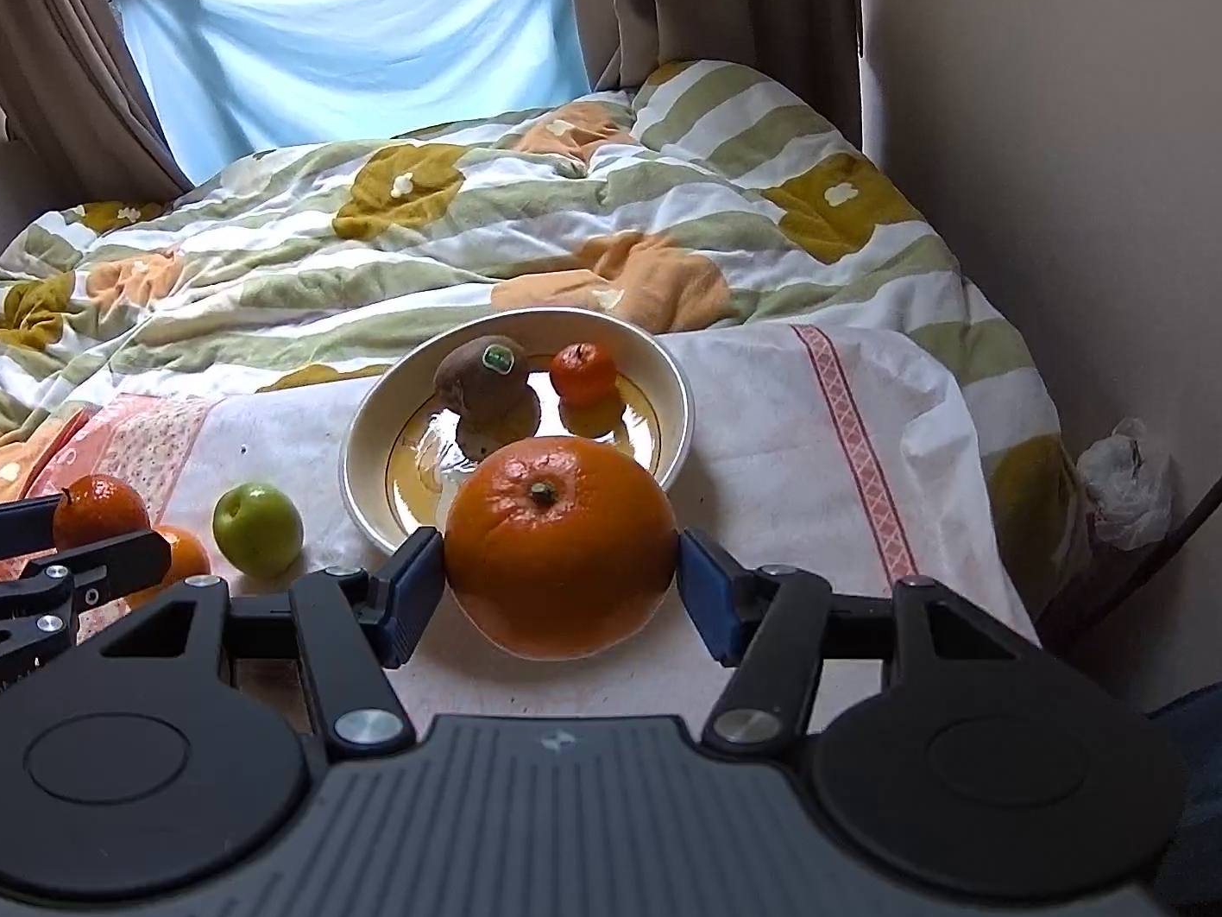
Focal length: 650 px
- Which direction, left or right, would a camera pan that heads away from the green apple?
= right
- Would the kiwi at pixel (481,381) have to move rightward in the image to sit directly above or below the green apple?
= no
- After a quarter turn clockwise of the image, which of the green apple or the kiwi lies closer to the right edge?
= the kiwi
